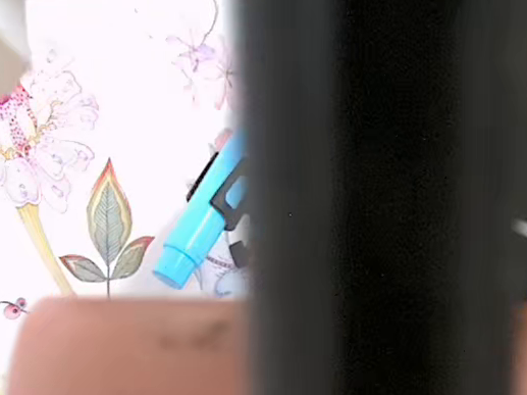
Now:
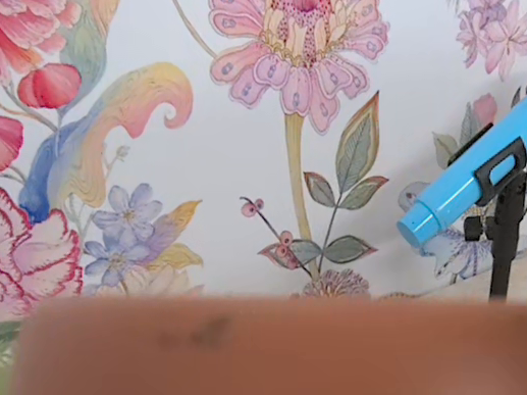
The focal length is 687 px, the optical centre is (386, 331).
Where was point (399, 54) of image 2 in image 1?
[116, 118]
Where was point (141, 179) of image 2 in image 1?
out of view
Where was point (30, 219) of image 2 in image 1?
out of view
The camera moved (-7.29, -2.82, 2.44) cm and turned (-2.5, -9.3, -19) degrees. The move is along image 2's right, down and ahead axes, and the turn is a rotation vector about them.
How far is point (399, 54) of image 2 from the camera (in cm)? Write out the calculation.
Match in image 1: (116, 118)
Lens distortion: small, but non-square pixels can throw off triangulation
Depth ≈ 58.4 cm
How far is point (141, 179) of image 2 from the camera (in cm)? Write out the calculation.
Match in image 1: out of view, so can't triangulate
Depth ≈ 51.4 cm
